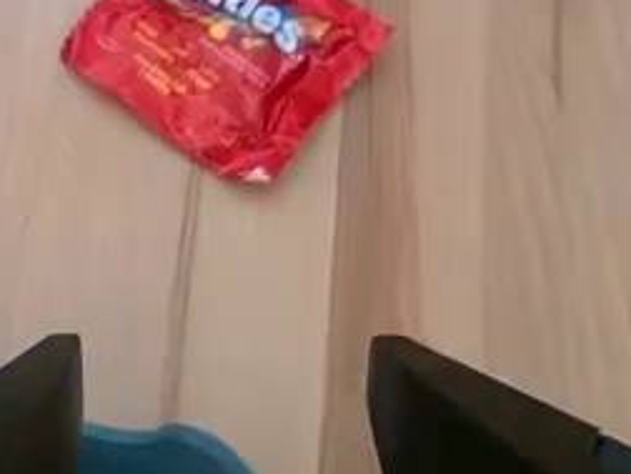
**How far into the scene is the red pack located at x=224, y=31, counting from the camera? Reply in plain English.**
In camera coordinates, the red pack located at x=224, y=31 has a depth of 0.259 m.

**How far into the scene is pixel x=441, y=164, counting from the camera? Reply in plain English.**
In camera coordinates, pixel x=441, y=164 has a depth of 0.274 m.

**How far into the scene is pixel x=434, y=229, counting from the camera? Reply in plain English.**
In camera coordinates, pixel x=434, y=229 has a depth of 0.267 m.

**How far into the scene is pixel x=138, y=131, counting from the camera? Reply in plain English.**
In camera coordinates, pixel x=138, y=131 has a depth of 0.257 m.

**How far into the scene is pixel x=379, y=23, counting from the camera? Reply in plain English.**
In camera coordinates, pixel x=379, y=23 has a depth of 0.276 m.

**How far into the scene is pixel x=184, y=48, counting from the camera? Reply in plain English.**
In camera coordinates, pixel x=184, y=48 has a depth of 0.259 m.

